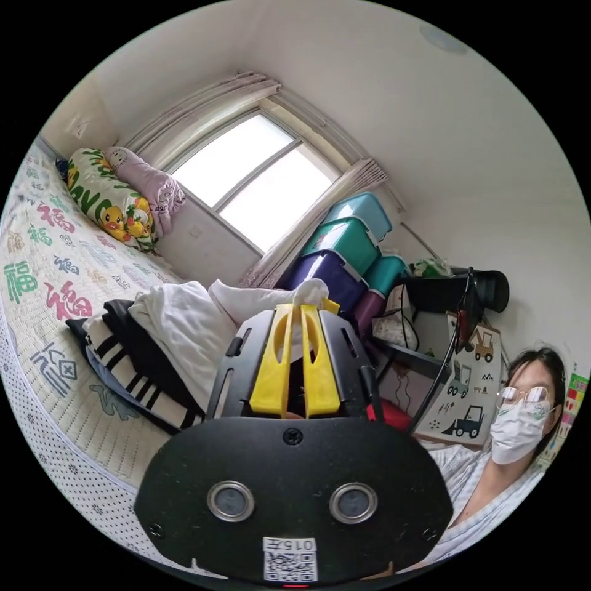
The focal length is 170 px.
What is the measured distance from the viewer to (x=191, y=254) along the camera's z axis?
1.487 metres

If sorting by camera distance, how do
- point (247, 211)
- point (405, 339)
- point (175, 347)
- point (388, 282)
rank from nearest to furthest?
point (175, 347)
point (405, 339)
point (388, 282)
point (247, 211)

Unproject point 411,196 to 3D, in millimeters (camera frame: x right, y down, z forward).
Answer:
(1976, -1820, 2269)

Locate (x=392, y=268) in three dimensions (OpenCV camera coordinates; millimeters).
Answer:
(803, -281, 1315)

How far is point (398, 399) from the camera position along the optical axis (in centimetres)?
108.6

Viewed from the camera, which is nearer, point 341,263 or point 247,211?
point 341,263

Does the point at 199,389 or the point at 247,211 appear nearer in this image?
the point at 199,389

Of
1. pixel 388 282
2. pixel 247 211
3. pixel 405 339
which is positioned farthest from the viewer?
pixel 247 211

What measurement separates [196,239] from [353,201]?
5.120 feet

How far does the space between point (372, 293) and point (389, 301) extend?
0.154 metres

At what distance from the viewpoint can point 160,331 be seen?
0.241 meters

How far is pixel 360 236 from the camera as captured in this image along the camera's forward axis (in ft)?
4.102

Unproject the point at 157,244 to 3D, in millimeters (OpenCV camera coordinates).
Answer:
(-1386, -563, 1328)

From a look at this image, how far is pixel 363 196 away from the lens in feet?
4.226

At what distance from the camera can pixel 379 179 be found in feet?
6.818

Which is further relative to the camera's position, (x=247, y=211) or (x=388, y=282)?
(x=247, y=211)

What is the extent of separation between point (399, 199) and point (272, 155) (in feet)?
7.432

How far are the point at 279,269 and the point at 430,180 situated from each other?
2708 millimetres

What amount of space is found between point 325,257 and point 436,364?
94.2 cm

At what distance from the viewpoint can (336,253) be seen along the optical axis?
115.8 cm

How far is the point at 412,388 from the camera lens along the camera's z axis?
1039mm

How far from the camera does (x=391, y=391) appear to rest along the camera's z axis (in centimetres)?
117.3

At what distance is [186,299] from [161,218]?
1.407 m
